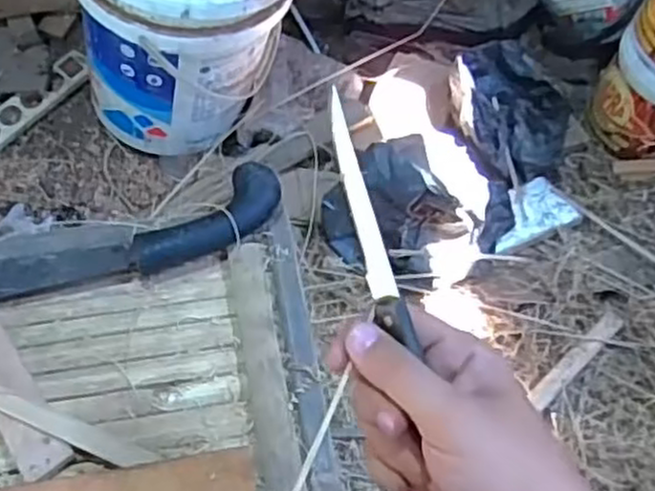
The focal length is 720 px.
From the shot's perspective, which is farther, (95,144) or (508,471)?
(95,144)

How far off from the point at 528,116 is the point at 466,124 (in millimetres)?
105

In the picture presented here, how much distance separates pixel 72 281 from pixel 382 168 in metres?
0.528

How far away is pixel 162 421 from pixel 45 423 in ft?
0.269

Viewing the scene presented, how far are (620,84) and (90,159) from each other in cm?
82.5

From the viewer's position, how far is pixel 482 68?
1.105 m

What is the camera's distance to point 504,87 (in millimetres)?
1147

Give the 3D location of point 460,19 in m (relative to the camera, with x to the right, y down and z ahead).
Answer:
(0.228, -0.398, 1.260)

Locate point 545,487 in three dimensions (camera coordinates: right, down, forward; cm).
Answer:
(9.0, 10.1, 33.0)

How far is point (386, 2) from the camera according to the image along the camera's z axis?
49.75 inches

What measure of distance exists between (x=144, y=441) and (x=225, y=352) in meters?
0.088

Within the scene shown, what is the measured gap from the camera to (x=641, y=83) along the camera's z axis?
1078mm

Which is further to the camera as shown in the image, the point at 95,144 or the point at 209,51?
the point at 95,144

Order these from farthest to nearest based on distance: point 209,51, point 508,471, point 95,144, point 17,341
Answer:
point 95,144 → point 209,51 → point 17,341 → point 508,471

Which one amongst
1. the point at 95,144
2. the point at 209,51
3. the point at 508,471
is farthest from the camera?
the point at 95,144

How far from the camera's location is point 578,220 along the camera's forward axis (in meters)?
1.090

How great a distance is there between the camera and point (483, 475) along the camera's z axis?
330mm

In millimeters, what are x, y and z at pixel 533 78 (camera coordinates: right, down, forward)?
(314, -263, 1140)

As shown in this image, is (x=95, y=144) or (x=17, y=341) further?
(x=95, y=144)

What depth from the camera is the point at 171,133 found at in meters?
1.062

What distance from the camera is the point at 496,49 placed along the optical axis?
3.780ft

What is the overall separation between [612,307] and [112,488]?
0.756 meters

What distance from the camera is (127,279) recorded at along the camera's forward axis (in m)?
0.594
